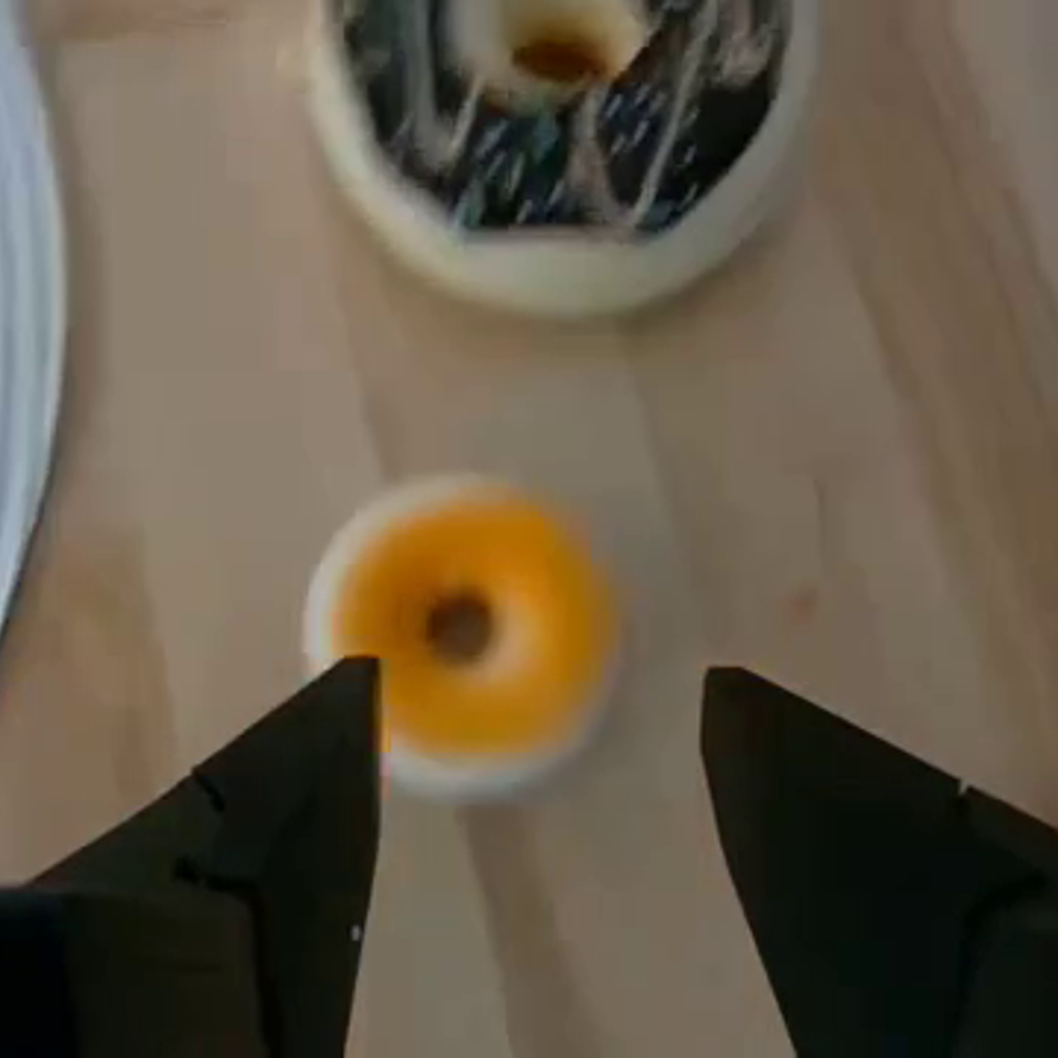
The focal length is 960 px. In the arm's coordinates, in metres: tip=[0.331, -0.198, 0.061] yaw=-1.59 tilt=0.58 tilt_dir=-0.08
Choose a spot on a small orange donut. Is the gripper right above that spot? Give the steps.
Small orange donut: at (462, 633)
Going straight down, the gripper lands at: (529, 717)
Gap right in the picture ≈ -0.009 m
Gap up in the picture ≈ 0.013 m
Picture right, in the arm's axes = (cos(yaw), sin(yaw)) = (cos(-1.59), sin(-1.59)) = (-0.019, -1.000)
Picture up, in the arm's axes = (-sin(yaw), cos(yaw)) = (1.000, -0.019)
Move = gap right × picture right + gap up × picture up = -0.009 × (-0.019, -1.000) + 0.013 × (1.000, -0.019) = (0.013, 0.009) m
New position = tip + move = (0.331, -0.198) + (0.013, 0.009) = (0.344, -0.189) m
Distance to move = √(0.013² + 0.009²) = 0.016 m
Lined up (within 0.02 m)? 0.016 < 0.02, so yes
